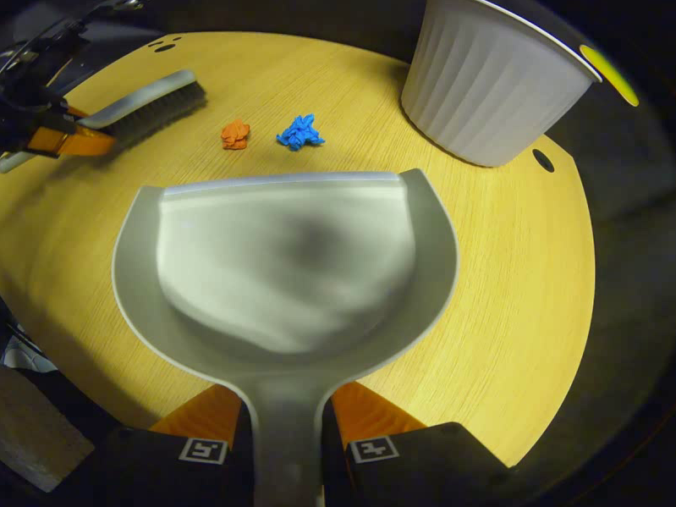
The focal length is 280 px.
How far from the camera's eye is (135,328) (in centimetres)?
10.4

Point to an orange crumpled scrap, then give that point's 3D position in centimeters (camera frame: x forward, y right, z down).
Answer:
(235, 135), at (25.1, -10.4, -14.7)

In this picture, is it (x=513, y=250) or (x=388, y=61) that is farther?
(x=388, y=61)

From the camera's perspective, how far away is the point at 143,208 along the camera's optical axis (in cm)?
15.0

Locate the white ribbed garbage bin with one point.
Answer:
[485, 86]

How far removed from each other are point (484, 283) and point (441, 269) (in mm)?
142

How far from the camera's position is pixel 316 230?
18.0cm

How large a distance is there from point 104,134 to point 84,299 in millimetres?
210

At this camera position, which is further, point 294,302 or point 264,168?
point 264,168

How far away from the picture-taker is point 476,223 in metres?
0.284

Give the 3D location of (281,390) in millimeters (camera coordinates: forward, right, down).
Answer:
(106, -23, 71)

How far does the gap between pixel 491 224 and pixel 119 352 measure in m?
0.420

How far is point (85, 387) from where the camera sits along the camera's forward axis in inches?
5.57

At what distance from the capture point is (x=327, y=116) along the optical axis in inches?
12.22

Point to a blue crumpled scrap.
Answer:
(299, 130)

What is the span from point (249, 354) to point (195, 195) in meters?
0.130

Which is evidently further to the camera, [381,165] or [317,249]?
[381,165]

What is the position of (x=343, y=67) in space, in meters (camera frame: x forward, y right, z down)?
(0.376, 0.031, -0.373)

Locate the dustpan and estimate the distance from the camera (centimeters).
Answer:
(288, 264), 17.2 centimeters

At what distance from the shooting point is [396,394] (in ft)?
0.670

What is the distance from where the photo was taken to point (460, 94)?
0.224 metres

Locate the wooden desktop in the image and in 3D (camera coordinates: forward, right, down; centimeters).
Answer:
(502, 282), at (26.2, 18.8, 3.5)
